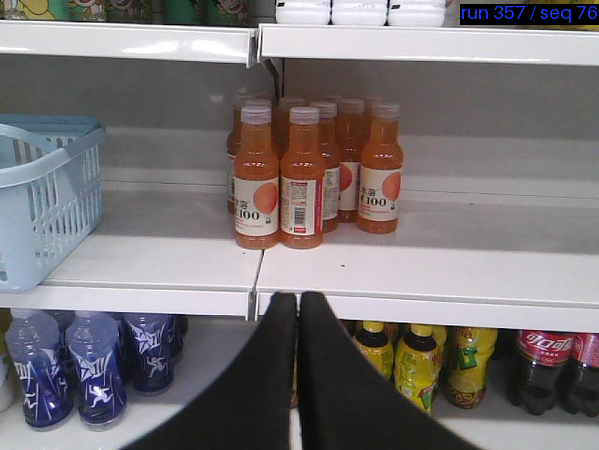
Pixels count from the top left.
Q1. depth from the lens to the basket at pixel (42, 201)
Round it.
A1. 53 centimetres

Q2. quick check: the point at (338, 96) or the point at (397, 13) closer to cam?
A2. the point at (397, 13)

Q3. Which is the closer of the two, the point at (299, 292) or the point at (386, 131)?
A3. the point at (299, 292)

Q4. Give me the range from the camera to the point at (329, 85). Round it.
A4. 81 centimetres

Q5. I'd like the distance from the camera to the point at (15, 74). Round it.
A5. 82 centimetres

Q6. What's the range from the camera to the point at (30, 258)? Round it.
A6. 53 centimetres

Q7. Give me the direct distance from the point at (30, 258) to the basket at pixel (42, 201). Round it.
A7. 7 centimetres

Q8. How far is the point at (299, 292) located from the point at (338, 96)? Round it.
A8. 37 centimetres

